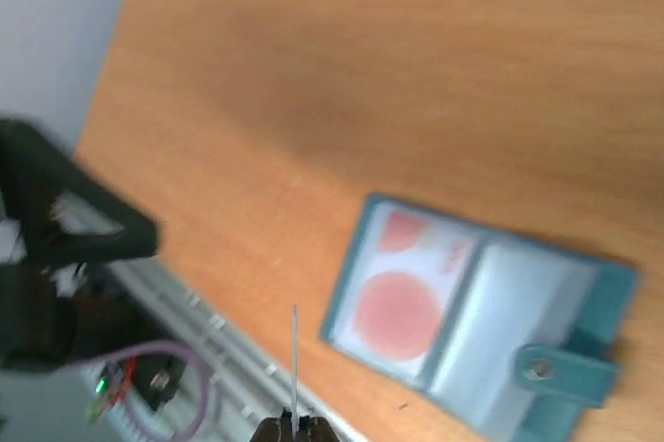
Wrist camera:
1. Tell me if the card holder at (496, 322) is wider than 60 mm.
Yes.
